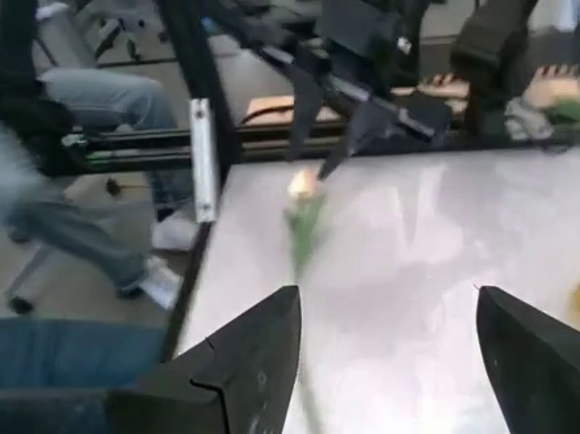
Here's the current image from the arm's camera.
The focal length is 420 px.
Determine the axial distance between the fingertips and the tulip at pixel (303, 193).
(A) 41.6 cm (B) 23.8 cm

A

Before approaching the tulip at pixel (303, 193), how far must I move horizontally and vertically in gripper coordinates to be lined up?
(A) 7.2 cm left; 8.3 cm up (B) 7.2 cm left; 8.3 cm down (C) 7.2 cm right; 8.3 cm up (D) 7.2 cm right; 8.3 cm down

B

